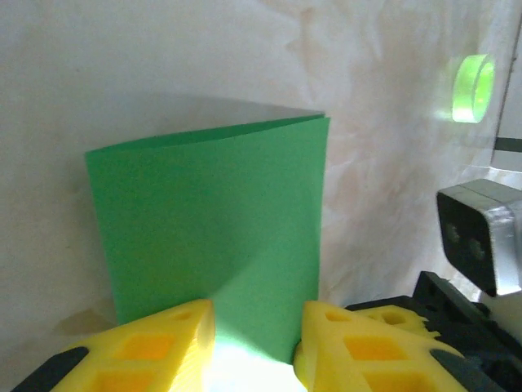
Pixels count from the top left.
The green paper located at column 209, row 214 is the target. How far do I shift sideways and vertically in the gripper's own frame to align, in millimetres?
Left 15 millimetres / up 26 millimetres.
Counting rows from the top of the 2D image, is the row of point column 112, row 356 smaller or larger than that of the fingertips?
Larger.
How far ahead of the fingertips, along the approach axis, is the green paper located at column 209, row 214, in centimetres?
1.4 centimetres.
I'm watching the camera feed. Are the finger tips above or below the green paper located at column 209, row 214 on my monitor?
Below.
